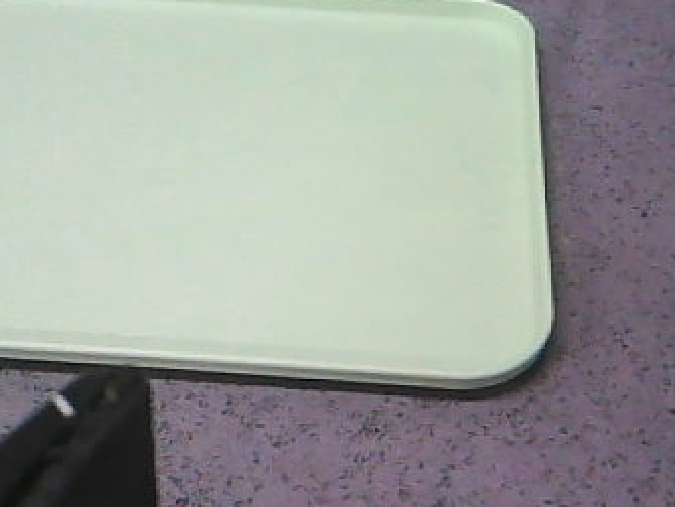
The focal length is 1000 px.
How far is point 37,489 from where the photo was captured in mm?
91

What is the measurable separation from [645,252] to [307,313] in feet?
0.451

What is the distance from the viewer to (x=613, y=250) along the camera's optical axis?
0.395m

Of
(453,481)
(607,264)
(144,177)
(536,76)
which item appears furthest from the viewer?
(536,76)

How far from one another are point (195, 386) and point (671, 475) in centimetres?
15.9

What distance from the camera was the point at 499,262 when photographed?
0.388 meters

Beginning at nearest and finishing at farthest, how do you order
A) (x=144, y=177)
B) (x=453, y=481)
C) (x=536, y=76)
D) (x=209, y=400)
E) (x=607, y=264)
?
(x=453, y=481)
(x=209, y=400)
(x=607, y=264)
(x=144, y=177)
(x=536, y=76)

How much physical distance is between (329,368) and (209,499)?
0.055 metres

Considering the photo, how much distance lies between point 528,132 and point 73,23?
0.246 m

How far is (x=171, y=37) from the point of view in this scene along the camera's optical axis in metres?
0.511

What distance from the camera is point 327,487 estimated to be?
1.052ft

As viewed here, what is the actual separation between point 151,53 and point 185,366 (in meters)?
0.208

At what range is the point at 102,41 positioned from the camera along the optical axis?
0.508 m

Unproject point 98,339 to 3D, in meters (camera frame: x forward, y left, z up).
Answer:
(0.363, 0.084, -0.030)

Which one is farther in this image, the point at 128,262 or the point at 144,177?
the point at 144,177

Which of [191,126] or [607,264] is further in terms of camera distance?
[191,126]

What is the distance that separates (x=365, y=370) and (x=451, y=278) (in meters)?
0.064

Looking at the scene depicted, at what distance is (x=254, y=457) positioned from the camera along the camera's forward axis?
33.0 centimetres

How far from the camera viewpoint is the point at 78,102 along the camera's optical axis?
46.9cm

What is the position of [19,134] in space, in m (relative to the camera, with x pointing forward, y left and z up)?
(0.452, 0.141, 0.053)

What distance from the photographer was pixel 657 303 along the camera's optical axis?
37.4 cm

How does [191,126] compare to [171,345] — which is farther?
[191,126]

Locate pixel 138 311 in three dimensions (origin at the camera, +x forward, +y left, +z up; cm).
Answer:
(37.4, 7.2, -2.1)
